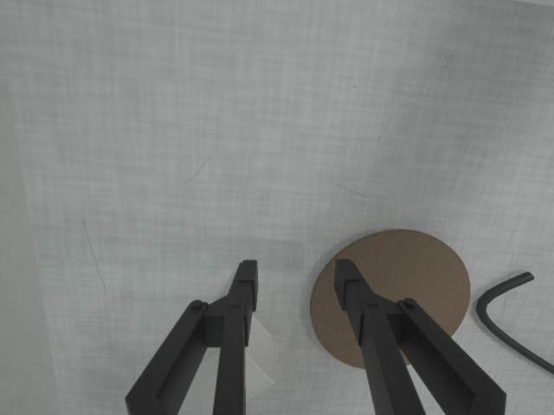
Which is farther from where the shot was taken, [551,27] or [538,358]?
[538,358]

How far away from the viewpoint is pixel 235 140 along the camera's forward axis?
5.70 inches

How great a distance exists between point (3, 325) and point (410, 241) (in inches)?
65.34

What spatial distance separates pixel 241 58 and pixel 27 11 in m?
0.092

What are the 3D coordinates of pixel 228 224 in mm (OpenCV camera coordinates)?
(-26, 9, 158)

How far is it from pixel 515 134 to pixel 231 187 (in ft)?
0.499

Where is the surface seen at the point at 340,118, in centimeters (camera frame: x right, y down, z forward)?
(3.2, -4.4, 14.5)

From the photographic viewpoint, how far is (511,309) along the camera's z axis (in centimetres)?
18.7

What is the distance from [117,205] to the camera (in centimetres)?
15.1

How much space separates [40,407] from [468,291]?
1.896m

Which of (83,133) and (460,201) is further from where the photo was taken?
(460,201)

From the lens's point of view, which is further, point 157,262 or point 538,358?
point 538,358

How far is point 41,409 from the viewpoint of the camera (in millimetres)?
1341

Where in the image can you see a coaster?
(395,279)

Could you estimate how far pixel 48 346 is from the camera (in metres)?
1.241

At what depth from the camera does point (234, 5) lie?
0.128 metres

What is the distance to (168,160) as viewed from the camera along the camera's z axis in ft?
0.479

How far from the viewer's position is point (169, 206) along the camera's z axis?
0.153m
